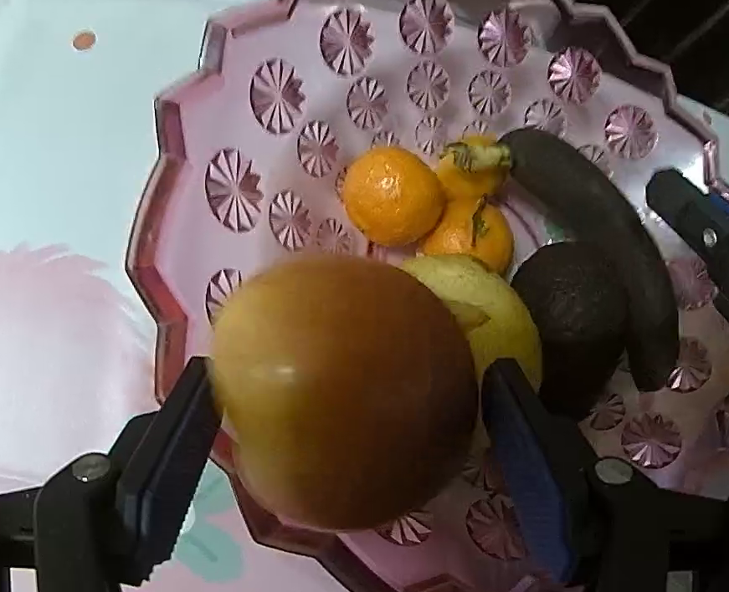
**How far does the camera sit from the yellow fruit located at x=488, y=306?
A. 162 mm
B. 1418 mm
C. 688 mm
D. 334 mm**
A

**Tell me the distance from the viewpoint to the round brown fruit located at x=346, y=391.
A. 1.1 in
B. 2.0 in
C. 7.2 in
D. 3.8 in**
D

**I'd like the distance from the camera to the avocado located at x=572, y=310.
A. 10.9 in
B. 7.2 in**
B

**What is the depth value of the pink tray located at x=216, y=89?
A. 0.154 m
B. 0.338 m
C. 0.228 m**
A

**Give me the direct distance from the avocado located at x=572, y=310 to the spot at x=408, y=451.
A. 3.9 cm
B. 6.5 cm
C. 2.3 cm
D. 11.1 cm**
D

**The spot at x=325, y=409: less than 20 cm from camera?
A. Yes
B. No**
A

